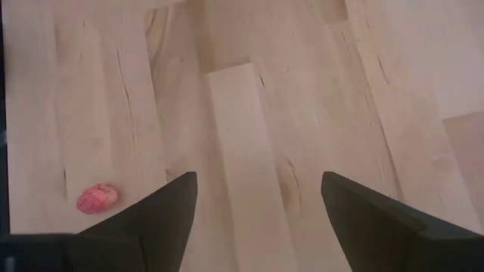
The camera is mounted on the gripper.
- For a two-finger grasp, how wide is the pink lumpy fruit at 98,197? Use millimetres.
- ~22 mm
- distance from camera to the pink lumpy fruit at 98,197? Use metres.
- ~0.195 m
